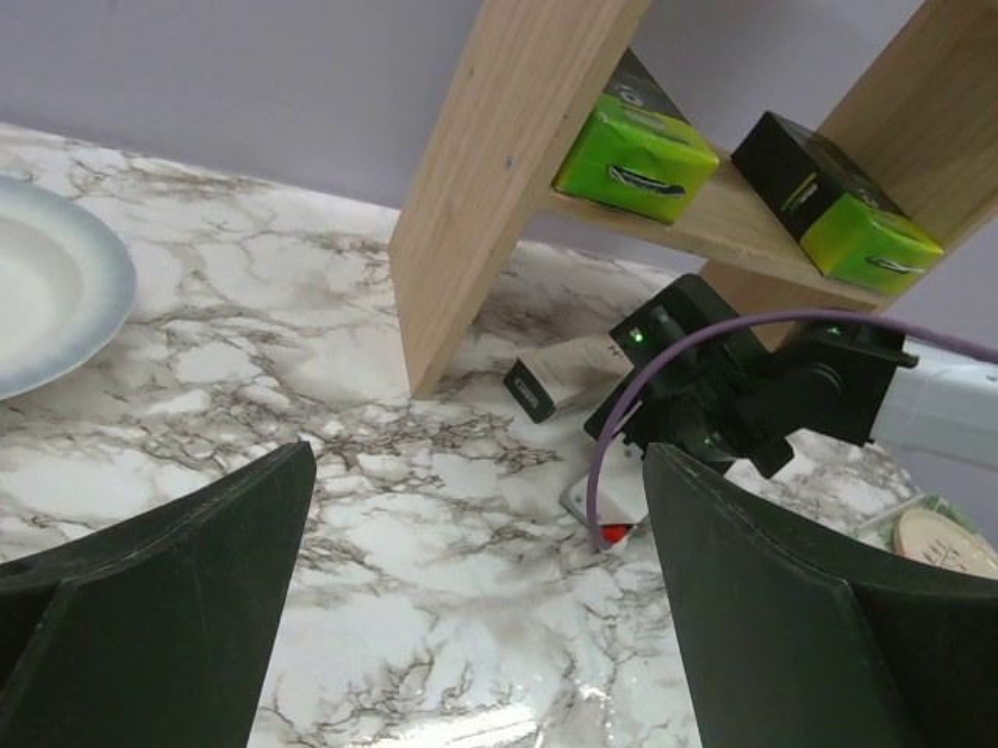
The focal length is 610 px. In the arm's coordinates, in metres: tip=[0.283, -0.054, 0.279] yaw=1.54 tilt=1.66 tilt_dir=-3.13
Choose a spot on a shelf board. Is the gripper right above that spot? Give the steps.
Shelf board: pixel (729, 226)
Spot straight below the gripper: (279, 746)
Offset right in the image: about 0.222 m
Offset up in the image: about 0.336 m
Image right, in the arm's axes = (cos(yaw), sin(yaw)) = (cos(1.54), sin(1.54)) = (0.031, 1.000)
Image up, in the arm's axes = (-sin(yaw), cos(yaw)) = (-1.000, 0.031)
Move = offset right * image right + offset up * image up = 0.222 * (0.031, 1.000) + 0.336 * (-1.000, 0.031) = (-0.329, 0.232) m
New position = tip + move = (0.283, -0.054) + (-0.329, 0.232) = (-0.046, 0.178) m
Distance to move = sqrt((-0.329)^2 + 0.232^2) = 0.403 m
Lined up (within 0.02 m)? 0.403 >= 0.02, so no
